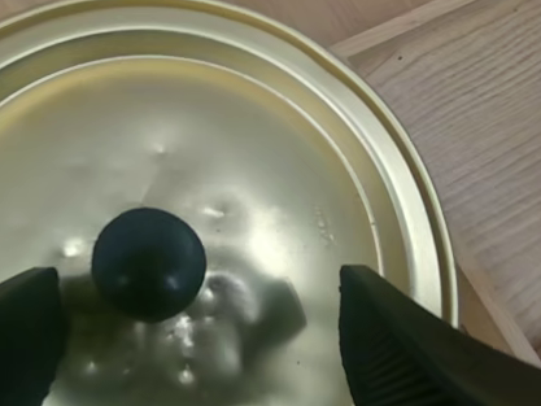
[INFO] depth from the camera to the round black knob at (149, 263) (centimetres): 11
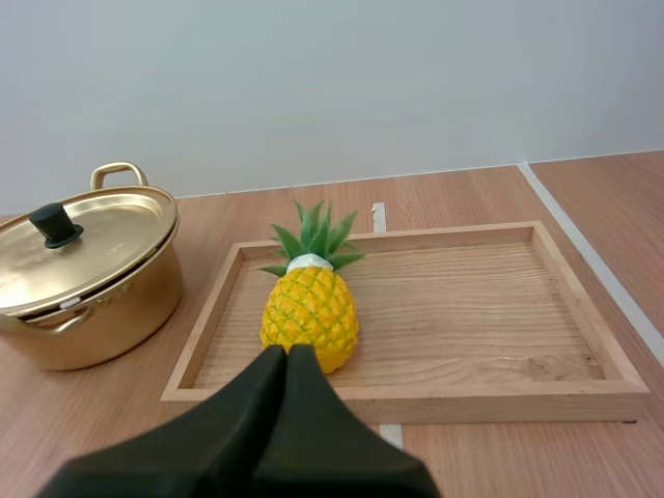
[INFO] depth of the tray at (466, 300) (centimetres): 29
